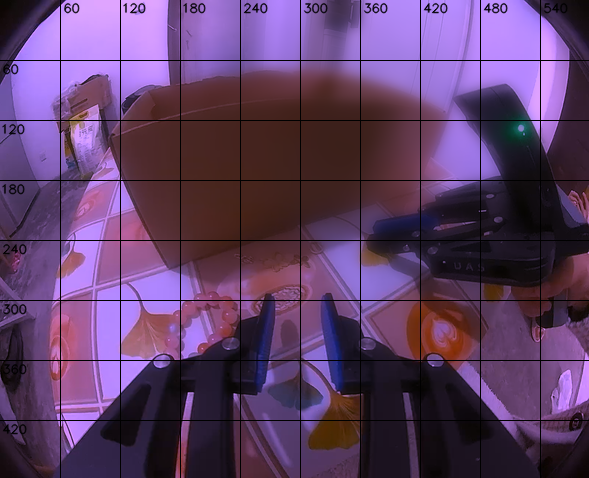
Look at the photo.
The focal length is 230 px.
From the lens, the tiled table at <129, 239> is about 0.178 m away.
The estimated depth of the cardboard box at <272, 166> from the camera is 0.142 m.
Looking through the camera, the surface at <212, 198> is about 0.138 m away.
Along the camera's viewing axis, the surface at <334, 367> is 0.074 m out.
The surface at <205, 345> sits 0.123 m from the camera.
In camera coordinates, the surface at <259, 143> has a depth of 0.124 m.
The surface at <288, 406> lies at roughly 0.108 m from the camera.
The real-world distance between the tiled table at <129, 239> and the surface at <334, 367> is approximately 0.211 m.
